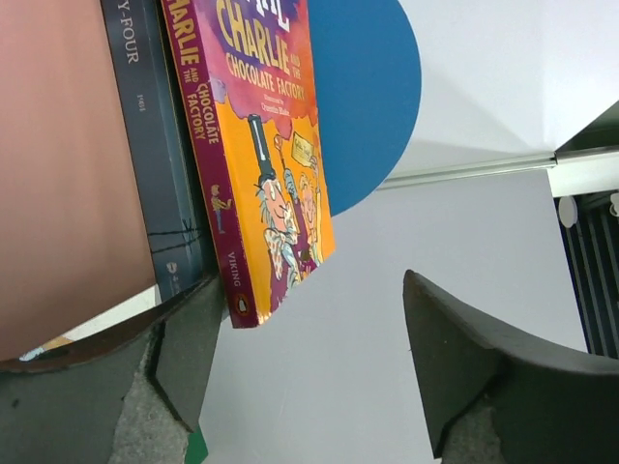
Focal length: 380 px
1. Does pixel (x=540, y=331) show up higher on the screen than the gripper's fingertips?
No
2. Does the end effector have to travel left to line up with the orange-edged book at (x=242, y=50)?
Yes
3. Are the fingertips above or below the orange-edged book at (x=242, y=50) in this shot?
Below
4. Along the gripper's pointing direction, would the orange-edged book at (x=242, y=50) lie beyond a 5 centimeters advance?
Yes
